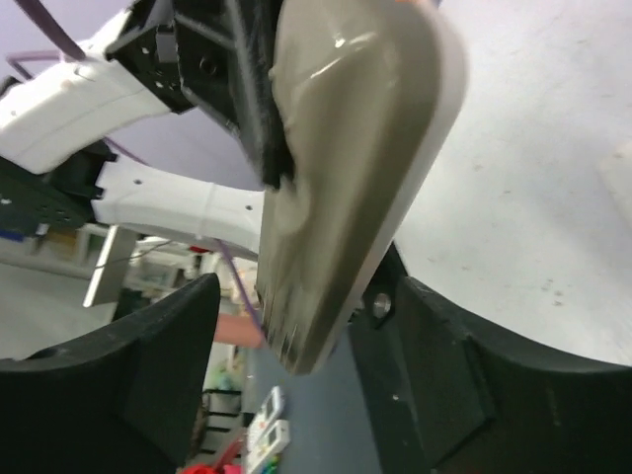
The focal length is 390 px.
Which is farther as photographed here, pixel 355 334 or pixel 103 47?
pixel 355 334

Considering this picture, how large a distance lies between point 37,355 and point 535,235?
33.0 cm

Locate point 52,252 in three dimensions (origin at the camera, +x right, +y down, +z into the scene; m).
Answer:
(-2.152, 0.137, 3.171)

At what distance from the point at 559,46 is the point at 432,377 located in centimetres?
35.9

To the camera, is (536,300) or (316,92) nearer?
(316,92)

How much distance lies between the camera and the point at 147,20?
0.742ft

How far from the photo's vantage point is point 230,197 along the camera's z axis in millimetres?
434

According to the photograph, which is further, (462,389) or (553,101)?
(553,101)

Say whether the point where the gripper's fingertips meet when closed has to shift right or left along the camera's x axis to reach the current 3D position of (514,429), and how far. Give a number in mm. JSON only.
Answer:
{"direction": "right", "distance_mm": 37}

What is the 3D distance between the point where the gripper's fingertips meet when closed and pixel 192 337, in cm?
4.9

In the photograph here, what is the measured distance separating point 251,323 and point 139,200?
548 mm

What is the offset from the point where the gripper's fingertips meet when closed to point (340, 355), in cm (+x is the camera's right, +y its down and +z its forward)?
(3.9, 14.8, 38.9)

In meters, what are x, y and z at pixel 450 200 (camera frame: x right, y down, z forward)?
(0.147, -0.037, 0.416)

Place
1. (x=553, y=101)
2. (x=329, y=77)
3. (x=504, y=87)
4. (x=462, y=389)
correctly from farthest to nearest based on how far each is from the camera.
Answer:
(x=504, y=87) → (x=553, y=101) → (x=462, y=389) → (x=329, y=77)

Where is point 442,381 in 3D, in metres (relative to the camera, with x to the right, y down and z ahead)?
(0.033, 0.037, 0.099)

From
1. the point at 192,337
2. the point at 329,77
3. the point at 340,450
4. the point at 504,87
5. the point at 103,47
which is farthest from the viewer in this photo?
the point at 340,450

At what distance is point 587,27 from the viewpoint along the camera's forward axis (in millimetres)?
317

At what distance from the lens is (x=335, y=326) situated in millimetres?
116

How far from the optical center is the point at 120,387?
0.07m

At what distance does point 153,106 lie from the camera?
10.73 inches

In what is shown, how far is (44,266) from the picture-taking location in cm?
317.0

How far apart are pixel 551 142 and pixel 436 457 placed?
30.2cm

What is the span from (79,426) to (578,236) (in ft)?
1.03

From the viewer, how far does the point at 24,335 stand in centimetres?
291.0

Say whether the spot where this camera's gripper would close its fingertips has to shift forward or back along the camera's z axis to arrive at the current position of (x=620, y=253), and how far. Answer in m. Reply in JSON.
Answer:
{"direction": "forward", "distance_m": 0.098}

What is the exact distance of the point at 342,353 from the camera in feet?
1.75

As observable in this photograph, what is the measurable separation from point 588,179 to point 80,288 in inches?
143.65
